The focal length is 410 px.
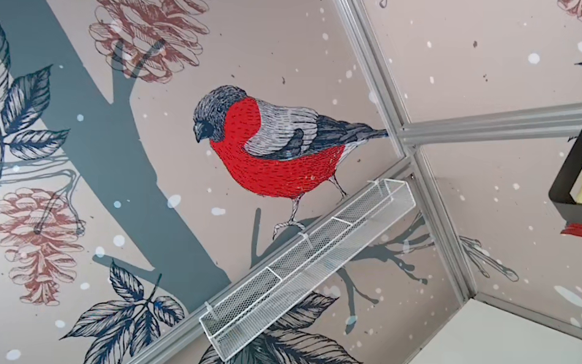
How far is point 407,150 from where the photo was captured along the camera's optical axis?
87.0cm

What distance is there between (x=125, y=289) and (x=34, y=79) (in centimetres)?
32.0

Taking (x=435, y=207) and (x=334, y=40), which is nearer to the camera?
(x=334, y=40)

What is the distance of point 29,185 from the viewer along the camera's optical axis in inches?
26.09

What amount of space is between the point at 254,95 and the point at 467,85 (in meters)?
0.378

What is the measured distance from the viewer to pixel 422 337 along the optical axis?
0.951 meters

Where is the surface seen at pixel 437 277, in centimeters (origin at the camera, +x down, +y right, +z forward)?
(22.1, 36.4, 96.3)

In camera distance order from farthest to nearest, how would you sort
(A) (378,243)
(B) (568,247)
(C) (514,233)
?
(A) (378,243)
(C) (514,233)
(B) (568,247)

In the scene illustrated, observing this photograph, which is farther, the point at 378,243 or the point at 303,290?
the point at 378,243

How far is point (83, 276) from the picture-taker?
0.690 m

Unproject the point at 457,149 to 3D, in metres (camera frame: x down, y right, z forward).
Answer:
(-0.058, 0.336, 0.795)

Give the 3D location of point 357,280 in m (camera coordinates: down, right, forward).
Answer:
(0.204, 0.150, 0.879)

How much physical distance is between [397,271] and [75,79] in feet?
2.291

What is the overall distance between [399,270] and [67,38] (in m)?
0.735

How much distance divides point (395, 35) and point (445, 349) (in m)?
0.614

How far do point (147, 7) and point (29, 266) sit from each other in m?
0.413

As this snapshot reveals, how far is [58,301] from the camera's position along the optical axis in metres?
0.678

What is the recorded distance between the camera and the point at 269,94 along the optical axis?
793 millimetres

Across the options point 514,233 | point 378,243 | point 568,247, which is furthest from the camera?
point 378,243

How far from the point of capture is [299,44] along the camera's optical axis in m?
0.811

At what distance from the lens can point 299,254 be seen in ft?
2.550

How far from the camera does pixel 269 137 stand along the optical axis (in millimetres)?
796

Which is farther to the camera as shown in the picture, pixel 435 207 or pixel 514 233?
pixel 435 207
